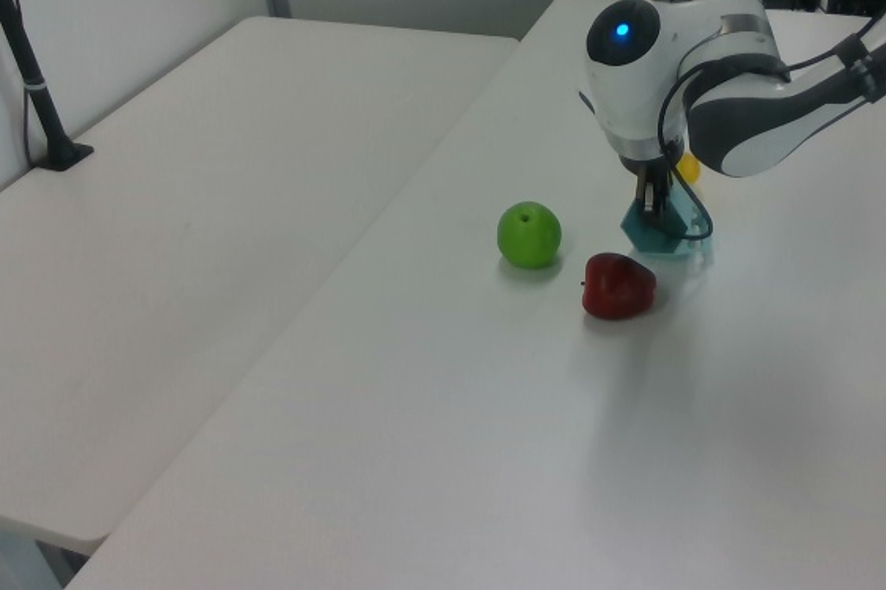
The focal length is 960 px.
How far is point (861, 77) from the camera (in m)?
0.81
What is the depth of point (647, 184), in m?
1.08
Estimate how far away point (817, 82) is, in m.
0.82
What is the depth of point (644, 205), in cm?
107.9
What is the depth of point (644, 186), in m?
1.08
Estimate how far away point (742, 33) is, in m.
0.87
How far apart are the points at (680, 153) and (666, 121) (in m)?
0.10
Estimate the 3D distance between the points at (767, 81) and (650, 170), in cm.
21.7
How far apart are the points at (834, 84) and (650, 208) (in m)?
0.30
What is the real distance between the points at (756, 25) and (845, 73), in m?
0.11
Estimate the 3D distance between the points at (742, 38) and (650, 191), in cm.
25.0
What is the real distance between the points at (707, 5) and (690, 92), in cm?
8.0
